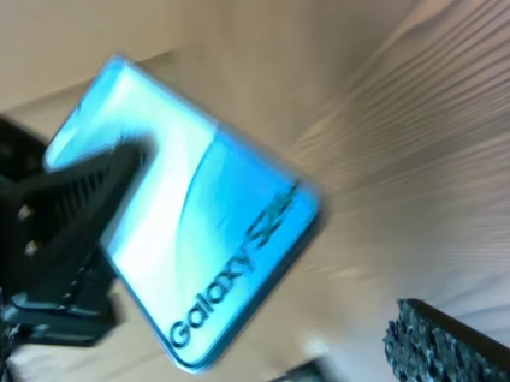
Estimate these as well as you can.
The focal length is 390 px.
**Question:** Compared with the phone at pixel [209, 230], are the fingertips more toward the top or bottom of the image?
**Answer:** bottom

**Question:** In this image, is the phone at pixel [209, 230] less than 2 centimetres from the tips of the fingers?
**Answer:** no

